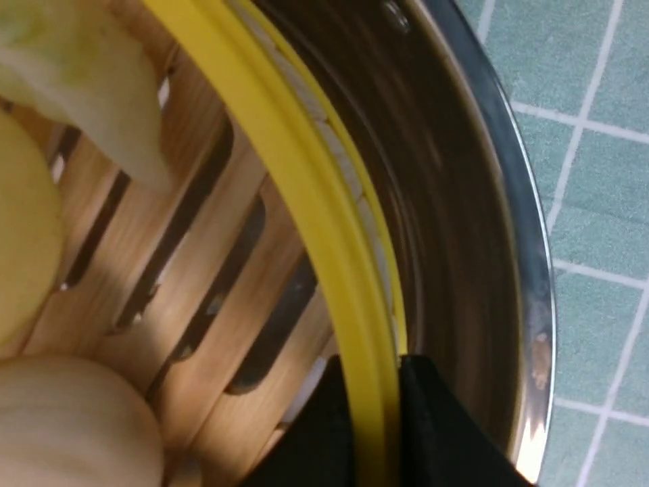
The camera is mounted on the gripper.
Give me the depth of the spot at pixel (28, 377). Report lengths in centimetres. Answer: 11.7 centimetres
Taking depth into account, what's the distance between the spot at pixel (243, 193) and the spot at pixel (28, 377) (centimetres)? Answer: 5.2 centimetres
With the spot at pixel (460, 134) as zero, what's the depth of the spot at pixel (629, 24) (centimetres)? Answer: 4.9 centimetres
So is the spot at pixel (617, 60) further from the camera than 10 centimetres, would you say? Answer: Yes
How far into the scene is the spot at pixel (108, 108), counting from the camera (centimetres)? Answer: 10.6 centimetres
Could you figure out which of the spot at pixel (243, 193) and the spot at pixel (645, 84) is farther away? Answer: The spot at pixel (645, 84)
what is distance between the spot at pixel (460, 134) and the spot at pixel (629, 24)
Report lengths in centimetres. Answer: 9.0 centimetres
